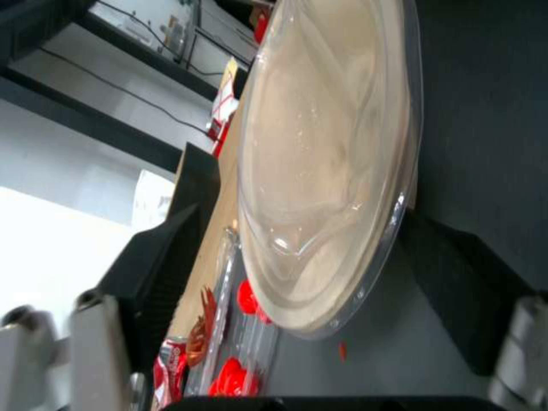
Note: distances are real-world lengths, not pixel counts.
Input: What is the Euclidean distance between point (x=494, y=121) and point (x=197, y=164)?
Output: 480 mm
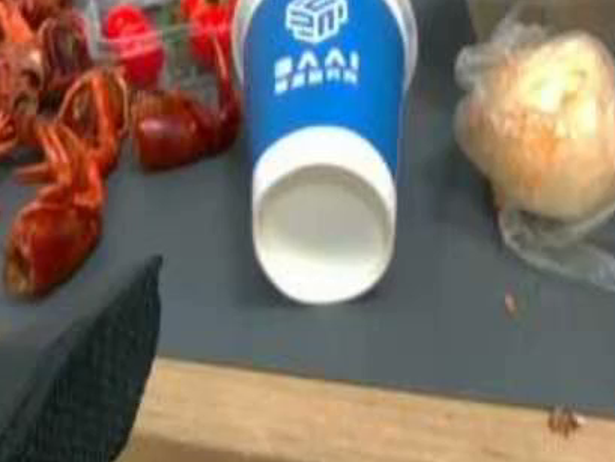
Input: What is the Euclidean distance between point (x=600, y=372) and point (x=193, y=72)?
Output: 279 mm
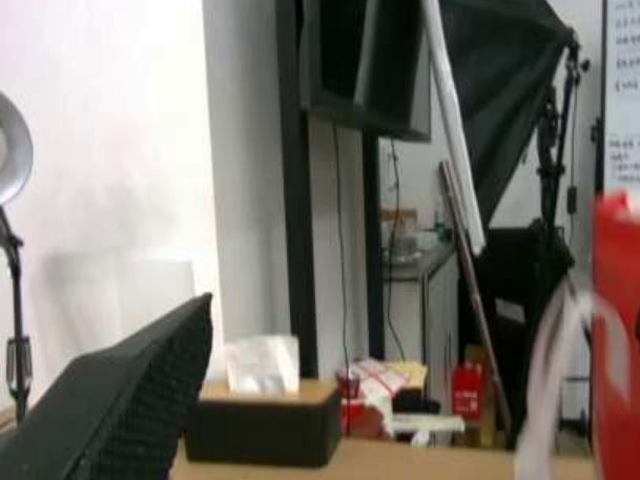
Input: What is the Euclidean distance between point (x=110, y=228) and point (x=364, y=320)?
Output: 763 mm
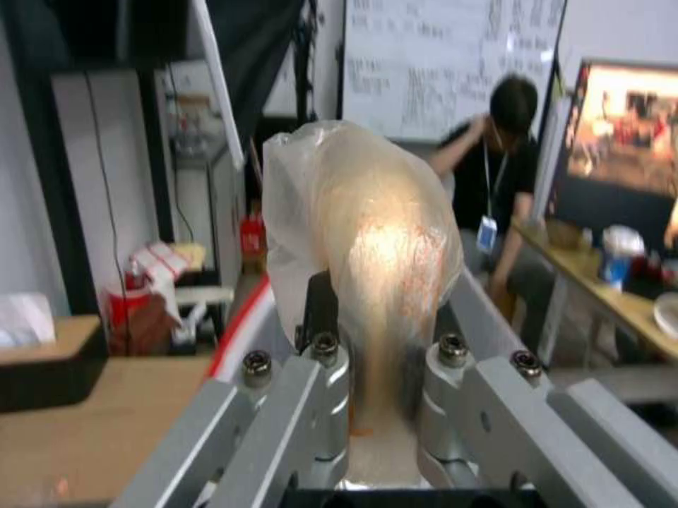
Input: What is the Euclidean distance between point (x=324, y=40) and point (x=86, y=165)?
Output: 1719 mm
